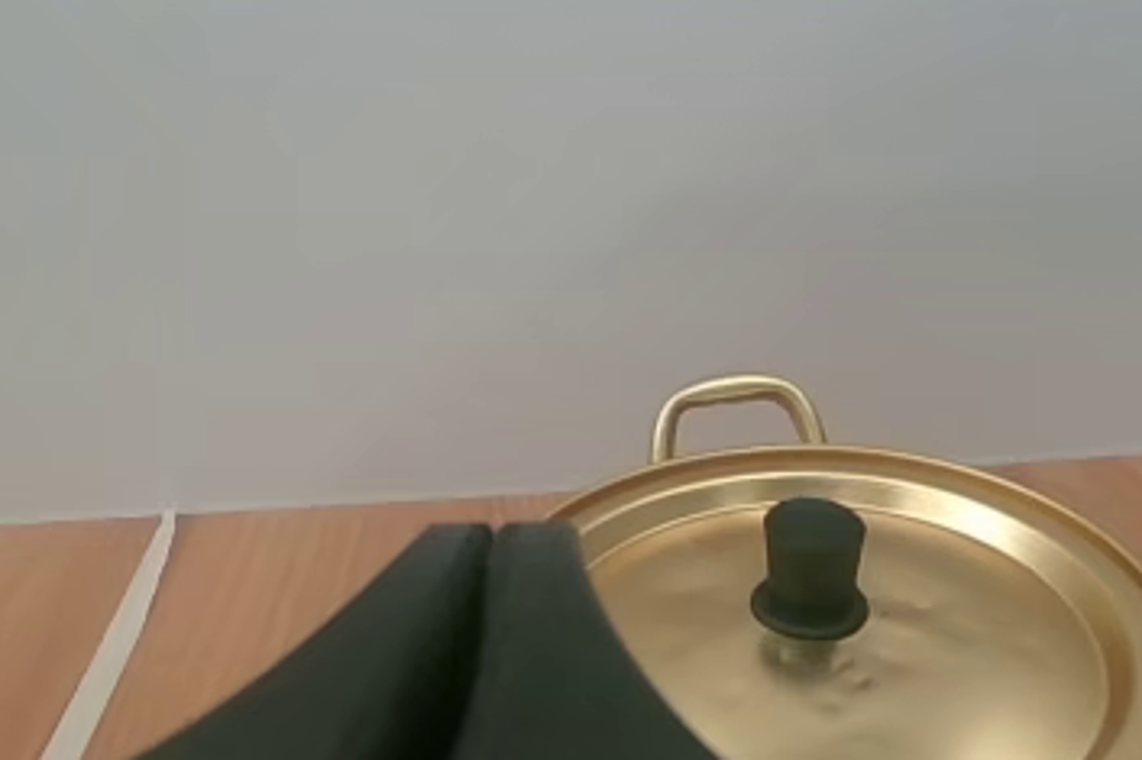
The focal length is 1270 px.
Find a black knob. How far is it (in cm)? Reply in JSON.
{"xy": [810, 599], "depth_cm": 29.0}
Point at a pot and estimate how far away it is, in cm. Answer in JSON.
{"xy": [904, 641], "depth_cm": 28.7}
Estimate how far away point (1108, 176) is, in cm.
48.4
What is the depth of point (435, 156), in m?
0.46
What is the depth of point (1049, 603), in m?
0.31
